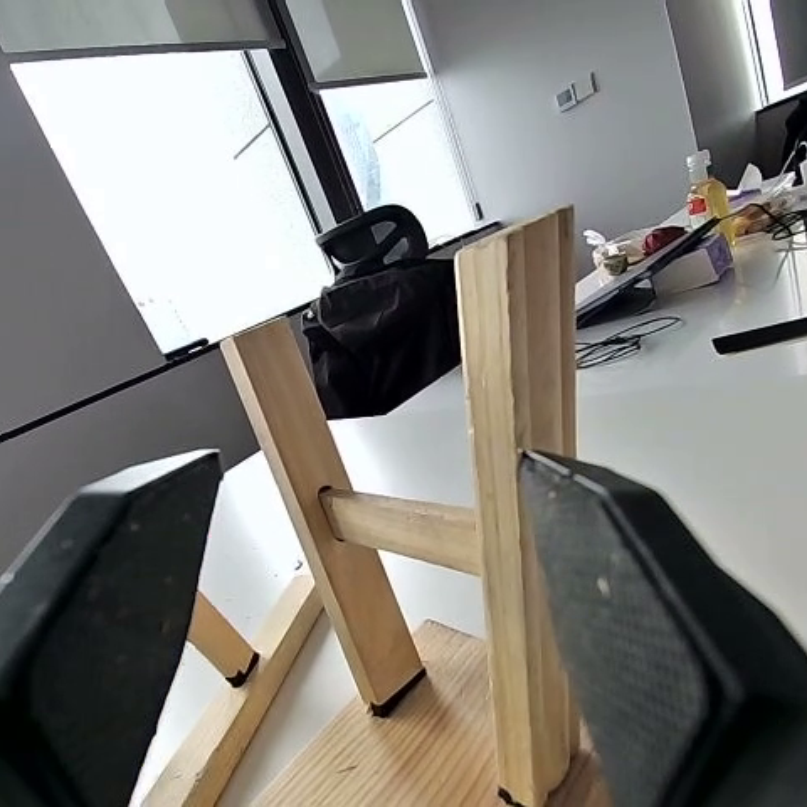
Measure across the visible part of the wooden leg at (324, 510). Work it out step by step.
Physical size ≈ 21.5 cm
Edge pixels: (252, 330), (400, 697)
Apparent size = √((400 − 252)² + (697 − 330)²) = 396 px
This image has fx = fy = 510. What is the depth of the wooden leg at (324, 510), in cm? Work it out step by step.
Distance from the camera = focal length × physical size / apparent size = 510 × 21.5 / 396 = 27.7 cm
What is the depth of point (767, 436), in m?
0.406
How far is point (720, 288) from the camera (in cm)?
80.8
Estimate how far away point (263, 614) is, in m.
0.453
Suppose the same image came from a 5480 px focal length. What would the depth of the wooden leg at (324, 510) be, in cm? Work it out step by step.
Distance from the camera = focal length × physical size / apparent size = 5480 × 21.5 / 396 = 297.5 cm
